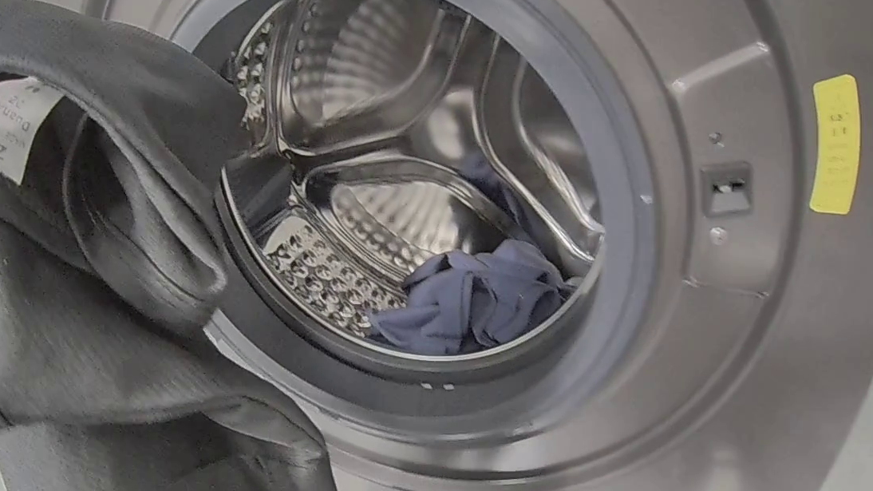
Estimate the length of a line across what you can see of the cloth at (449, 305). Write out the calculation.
True size ≈ 18.3 cm
Edge pixels: (371, 325), (561, 277)
Size in the image = sqrt((561 - 371)^2 + (325 - 277)^2) = 196 px
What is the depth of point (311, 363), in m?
0.357
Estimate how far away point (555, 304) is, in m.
0.309
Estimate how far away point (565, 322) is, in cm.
27.4
